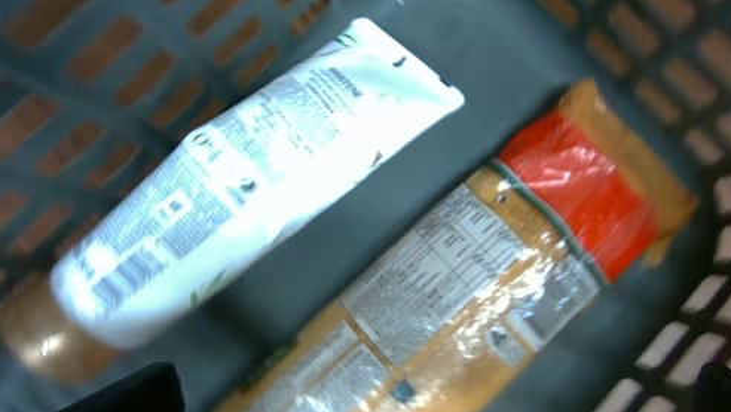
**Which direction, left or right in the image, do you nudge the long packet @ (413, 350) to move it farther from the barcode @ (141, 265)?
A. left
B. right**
B. right

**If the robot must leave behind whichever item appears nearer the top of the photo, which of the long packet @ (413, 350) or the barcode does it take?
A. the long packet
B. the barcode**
A. the long packet

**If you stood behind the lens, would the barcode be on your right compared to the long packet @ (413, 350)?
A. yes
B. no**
B. no

